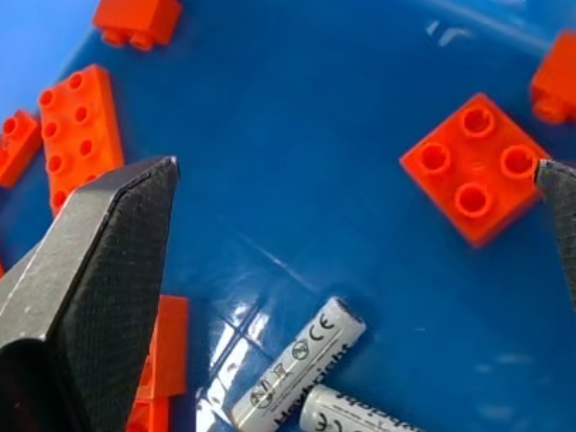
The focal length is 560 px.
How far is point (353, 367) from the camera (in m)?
0.157
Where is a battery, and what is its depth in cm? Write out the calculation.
Pixel: (322, 342)
Edge pixels: (279, 356), (313, 386)
Apparent span = √((313 − 279)² + (386 − 356)²) = 45 px
Real span ≈ 1.2 cm
Distance from the camera = focal length × real span / apparent span = 560 × 1.2 / 45 = 14.9 cm
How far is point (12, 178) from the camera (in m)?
0.226
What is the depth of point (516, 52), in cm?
16.8
